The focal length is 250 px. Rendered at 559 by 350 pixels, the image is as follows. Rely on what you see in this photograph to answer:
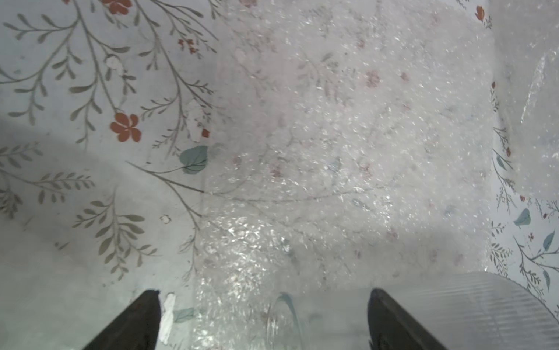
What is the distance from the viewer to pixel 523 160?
0.290 metres

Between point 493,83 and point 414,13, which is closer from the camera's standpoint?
point 414,13

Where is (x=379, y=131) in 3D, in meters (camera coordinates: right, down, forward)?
(0.089, -0.037, 0.223)

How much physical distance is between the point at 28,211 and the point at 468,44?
1.294 feet

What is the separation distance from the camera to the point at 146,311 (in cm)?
8.3

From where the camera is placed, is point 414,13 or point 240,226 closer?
point 240,226

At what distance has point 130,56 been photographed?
0.155m

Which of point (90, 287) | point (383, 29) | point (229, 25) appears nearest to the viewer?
point (90, 287)

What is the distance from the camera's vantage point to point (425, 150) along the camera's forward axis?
0.793 ft

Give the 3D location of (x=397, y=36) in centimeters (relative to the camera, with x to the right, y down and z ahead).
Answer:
(10.9, -12.2, 22.9)

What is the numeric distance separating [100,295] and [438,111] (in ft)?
1.024

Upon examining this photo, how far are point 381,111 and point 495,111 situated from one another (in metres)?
0.153

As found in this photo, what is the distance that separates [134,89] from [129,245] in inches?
3.73

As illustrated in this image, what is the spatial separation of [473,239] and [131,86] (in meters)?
0.335

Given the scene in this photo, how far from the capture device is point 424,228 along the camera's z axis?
0.241 metres

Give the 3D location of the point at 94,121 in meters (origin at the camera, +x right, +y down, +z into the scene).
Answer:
(-0.116, -0.031, 0.150)

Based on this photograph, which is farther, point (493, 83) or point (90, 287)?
point (493, 83)

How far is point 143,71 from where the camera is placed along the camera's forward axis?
0.520ft

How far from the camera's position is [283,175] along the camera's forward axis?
7.59 inches

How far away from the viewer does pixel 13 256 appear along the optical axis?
0.137 m

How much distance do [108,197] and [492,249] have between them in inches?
14.15

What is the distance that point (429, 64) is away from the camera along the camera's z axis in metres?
0.242

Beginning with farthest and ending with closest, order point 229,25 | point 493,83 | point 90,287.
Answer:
point 493,83 > point 229,25 > point 90,287
